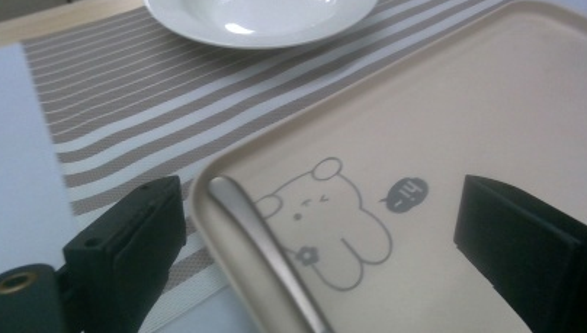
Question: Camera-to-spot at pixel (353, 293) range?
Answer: Approx. 6.3 in.

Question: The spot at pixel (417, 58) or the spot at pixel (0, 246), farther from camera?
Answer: The spot at pixel (417, 58).

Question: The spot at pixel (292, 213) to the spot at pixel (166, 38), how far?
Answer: Approx. 8.4 in.

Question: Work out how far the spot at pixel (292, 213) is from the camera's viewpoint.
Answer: Approx. 7.3 in.

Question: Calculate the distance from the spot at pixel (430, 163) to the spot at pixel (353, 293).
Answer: Approx. 4.0 in.

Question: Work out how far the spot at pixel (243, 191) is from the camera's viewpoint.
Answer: Approx. 7.6 in.

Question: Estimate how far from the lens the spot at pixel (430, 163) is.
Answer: Approx. 8.2 in.

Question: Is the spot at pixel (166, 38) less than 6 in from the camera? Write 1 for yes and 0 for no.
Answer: 0

